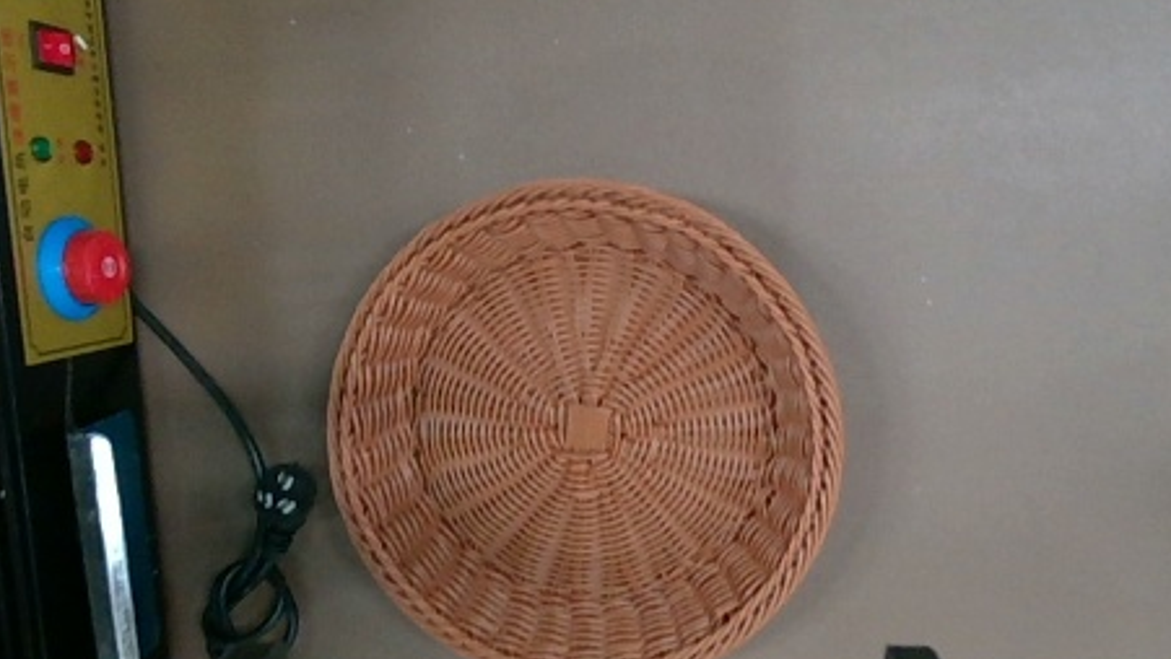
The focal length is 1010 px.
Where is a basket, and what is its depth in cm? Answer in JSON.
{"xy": [585, 408], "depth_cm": 60.1}
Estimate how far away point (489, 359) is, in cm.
60.3
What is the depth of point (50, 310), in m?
0.538
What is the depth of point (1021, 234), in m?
0.589
